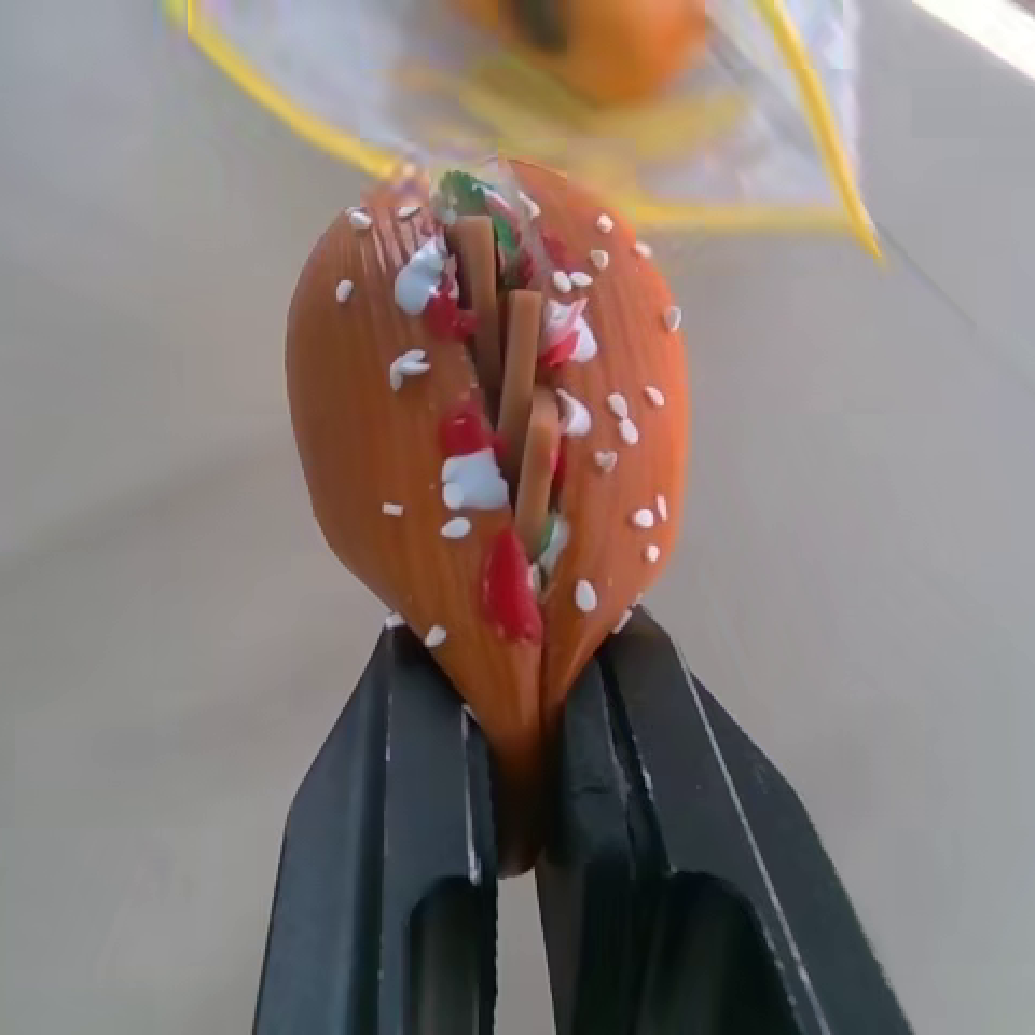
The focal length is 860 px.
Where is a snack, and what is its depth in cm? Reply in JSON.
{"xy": [499, 494], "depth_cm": 7.3}
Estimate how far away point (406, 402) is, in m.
0.08
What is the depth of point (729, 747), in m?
0.07
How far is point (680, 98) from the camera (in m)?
0.23
